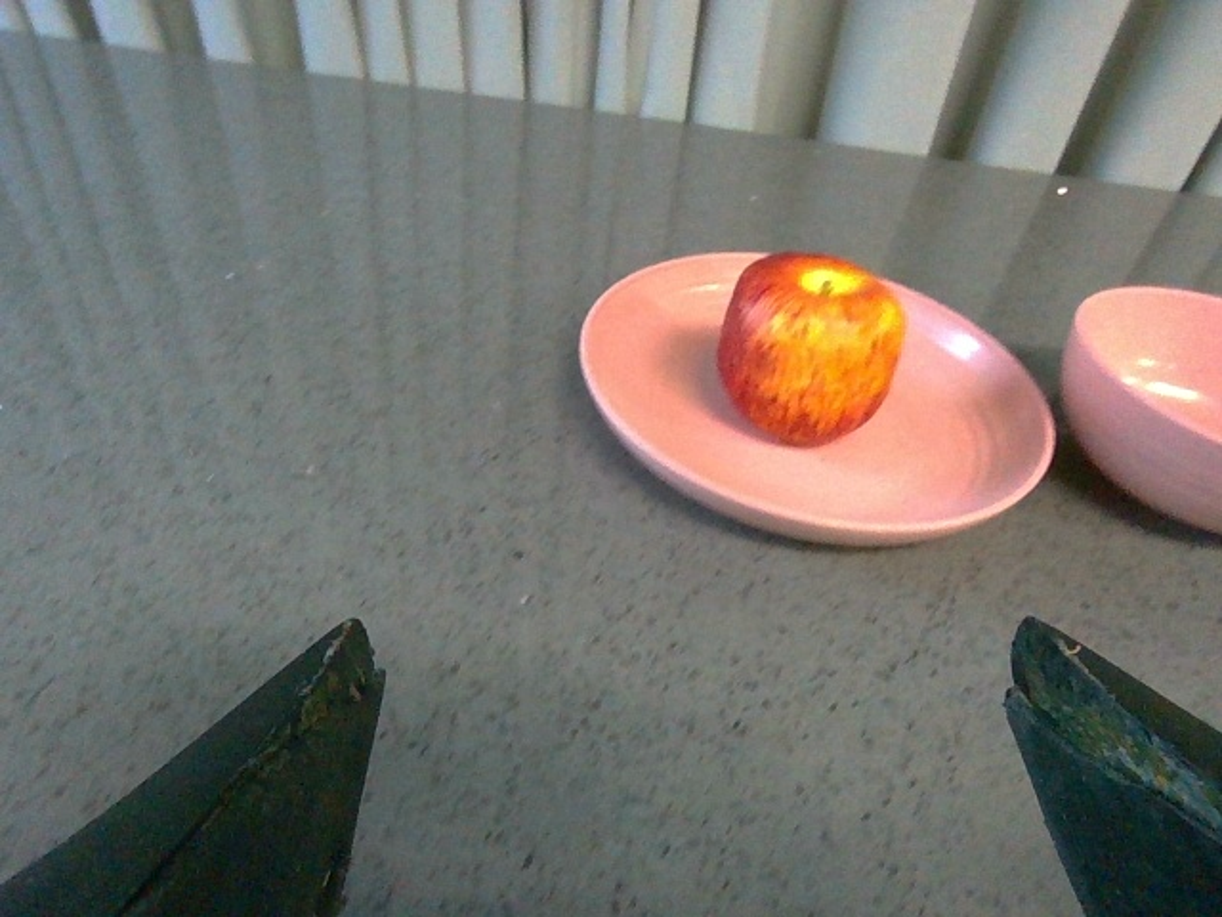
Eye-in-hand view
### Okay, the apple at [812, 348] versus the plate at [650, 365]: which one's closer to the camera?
The apple

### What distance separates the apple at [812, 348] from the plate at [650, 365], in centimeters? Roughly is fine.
About 9 centimeters

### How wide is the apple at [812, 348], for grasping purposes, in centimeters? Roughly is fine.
About 7 centimeters

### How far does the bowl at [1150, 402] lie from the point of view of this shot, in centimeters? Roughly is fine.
About 26 centimeters

